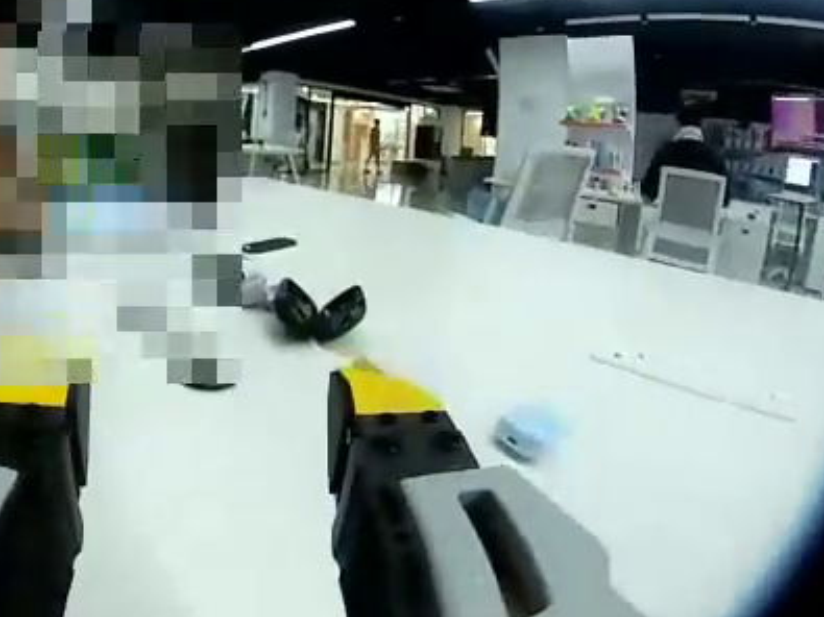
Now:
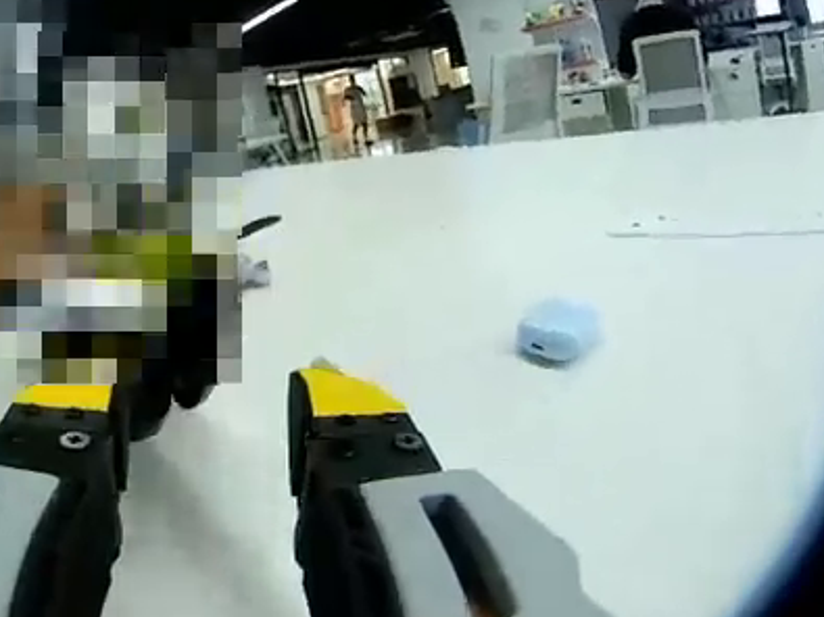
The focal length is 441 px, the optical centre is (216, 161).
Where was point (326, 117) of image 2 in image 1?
[345, 144]
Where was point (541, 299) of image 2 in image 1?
[517, 397]
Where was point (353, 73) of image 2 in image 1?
[384, 110]
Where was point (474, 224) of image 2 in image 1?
[473, 305]
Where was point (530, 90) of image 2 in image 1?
[553, 185]
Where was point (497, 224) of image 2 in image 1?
[493, 312]
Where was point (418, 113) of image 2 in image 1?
[434, 167]
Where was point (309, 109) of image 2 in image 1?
[332, 132]
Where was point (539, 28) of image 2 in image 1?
[576, 124]
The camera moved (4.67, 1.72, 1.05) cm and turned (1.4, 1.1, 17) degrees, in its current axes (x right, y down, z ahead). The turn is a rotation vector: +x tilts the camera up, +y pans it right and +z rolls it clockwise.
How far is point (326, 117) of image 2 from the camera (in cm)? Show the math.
In image 1: (345, 144)
Lens distortion: small
Corrected for the turn = (345, 144) rotated by (-1.4, -1.1, -17) degrees = (327, 119)
Disparity in y = 119 − 117 = 2 px, too small to triangulate
Depth by eye ≈ 519.9 cm
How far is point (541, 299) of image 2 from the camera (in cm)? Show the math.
In image 1: (517, 397)
Lens distortion: too large to triangulate
Depth by eye ≈ 24.6 cm
